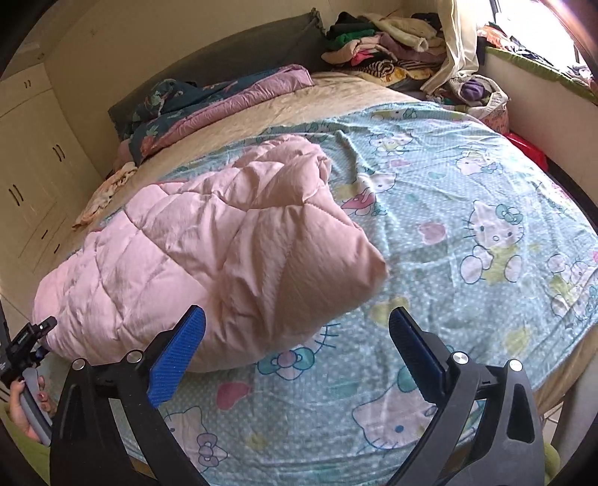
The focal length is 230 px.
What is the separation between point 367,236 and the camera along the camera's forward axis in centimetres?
22.9

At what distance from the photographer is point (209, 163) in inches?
22.65

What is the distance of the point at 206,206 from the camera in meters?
0.20

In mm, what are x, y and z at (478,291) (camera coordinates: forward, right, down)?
(158, 165, 42)

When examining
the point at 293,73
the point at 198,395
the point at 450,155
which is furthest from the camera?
the point at 293,73

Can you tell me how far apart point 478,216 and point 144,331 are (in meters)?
0.35

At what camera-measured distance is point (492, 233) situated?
0.613ft

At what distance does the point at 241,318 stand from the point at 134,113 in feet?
5.96

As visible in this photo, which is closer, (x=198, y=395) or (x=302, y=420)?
(x=302, y=420)

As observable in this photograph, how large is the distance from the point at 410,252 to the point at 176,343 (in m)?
0.20

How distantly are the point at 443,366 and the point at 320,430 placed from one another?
131 mm

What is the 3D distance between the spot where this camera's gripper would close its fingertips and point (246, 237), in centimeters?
5.6

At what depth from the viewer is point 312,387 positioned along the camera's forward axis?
0.532ft

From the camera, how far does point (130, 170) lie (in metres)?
1.05

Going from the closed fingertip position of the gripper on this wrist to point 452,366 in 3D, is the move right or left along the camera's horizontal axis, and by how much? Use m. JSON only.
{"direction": "right", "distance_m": 0.053}

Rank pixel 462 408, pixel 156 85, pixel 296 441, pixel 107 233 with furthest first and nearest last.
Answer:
pixel 156 85, pixel 107 233, pixel 296 441, pixel 462 408

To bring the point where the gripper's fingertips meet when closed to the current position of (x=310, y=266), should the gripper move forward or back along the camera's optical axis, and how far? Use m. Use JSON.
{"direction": "back", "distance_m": 0.020}

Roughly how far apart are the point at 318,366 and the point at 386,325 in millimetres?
67

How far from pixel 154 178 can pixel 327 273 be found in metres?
0.87

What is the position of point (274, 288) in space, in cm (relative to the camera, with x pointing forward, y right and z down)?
(11.5, -1.2, 2.1)

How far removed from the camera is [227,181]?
0.750 feet

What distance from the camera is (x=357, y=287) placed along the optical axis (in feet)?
0.35

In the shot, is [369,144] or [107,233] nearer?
[107,233]

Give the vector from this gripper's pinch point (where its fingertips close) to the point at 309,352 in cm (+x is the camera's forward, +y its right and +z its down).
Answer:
(5.3, 0.9, 5.6)

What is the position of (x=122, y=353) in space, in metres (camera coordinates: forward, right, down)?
(0.147, -0.160, 0.098)

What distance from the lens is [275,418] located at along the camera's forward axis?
15.1 centimetres
